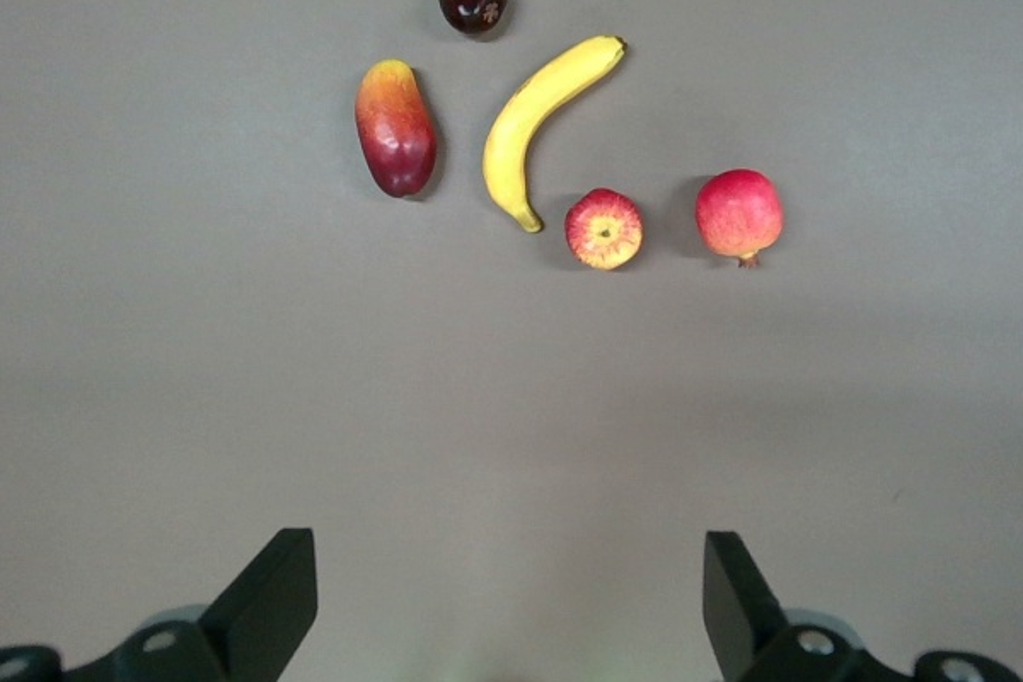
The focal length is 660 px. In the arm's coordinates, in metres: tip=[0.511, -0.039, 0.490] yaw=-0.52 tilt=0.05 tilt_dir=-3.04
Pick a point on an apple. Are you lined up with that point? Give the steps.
Apple: pixel (604, 231)
Spot straight below the gripper: (561, 319)
Error right in the image ≈ 0.040 m
Error up in the image ≈ 0.086 m
Image right, in the arm's axes = (cos(yaw), sin(yaw)) = (cos(-0.52), sin(-0.52)) = (0.868, -0.497)
Image up, in the arm's axes = (-sin(yaw), cos(yaw)) = (0.497, 0.868)
Move = error right × image right + error up × image up = 0.040 × (0.868, -0.497) + 0.086 × (0.497, 0.868) = (0.077, 0.055) m
Goal = tip + move = (0.511, -0.039) + (0.077, 0.055) = (0.588, 0.016) m
Distance to move = √(0.077² + 0.055²) = 0.095 m
Lined up (within 0.02 m)? 0.095 ≥ 0.02, so no
